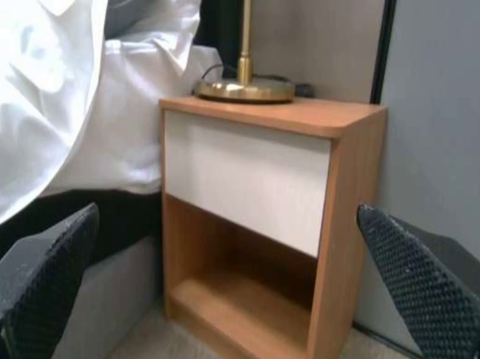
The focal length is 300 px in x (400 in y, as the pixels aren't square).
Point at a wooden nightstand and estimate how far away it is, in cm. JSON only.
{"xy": [273, 224], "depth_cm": 52.9}
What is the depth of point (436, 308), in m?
0.08
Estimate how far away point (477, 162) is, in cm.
58.1
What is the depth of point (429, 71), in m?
0.60
